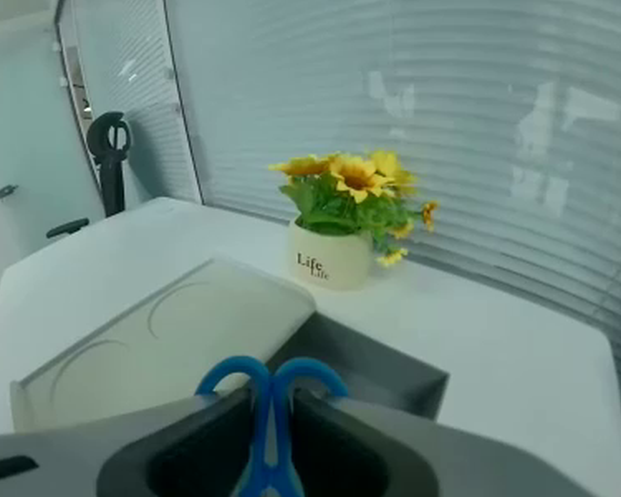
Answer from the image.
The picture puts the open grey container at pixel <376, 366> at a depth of 19.5 centimeters.
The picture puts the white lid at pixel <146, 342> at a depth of 16.4 centimeters.
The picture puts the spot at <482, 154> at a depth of 29.8 centimeters.
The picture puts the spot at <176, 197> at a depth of 77.7 centimeters.
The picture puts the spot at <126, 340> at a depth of 16.3 centimeters.
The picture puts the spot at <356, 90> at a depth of 35.0 centimeters.
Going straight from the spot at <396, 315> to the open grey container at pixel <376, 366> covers 10.8 centimeters.
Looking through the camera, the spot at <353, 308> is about 30.1 centimeters away.
